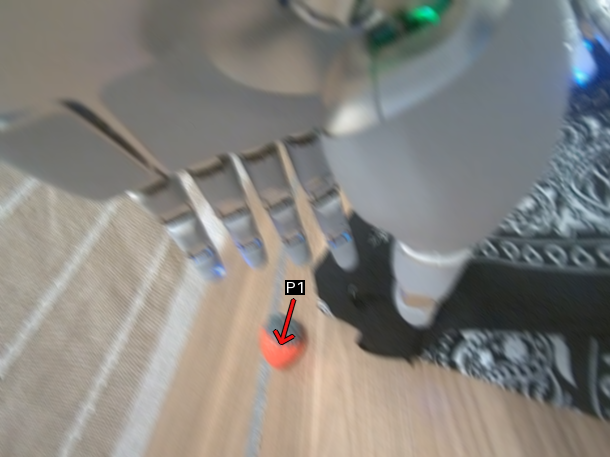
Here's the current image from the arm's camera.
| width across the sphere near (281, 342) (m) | 0.04 |
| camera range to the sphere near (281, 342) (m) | 0.26 |
